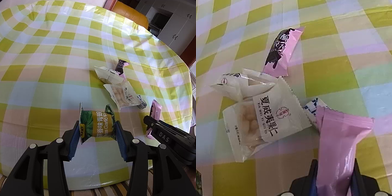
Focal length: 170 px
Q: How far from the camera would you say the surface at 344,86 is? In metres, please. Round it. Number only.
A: 0.17
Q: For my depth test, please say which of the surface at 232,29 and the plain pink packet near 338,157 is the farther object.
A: surface at 232,29
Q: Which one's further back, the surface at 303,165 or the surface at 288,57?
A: surface at 288,57
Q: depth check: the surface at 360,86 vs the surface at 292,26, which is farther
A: surface at 292,26
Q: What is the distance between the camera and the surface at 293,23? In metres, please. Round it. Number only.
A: 0.29
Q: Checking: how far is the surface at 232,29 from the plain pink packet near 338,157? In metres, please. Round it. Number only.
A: 0.35
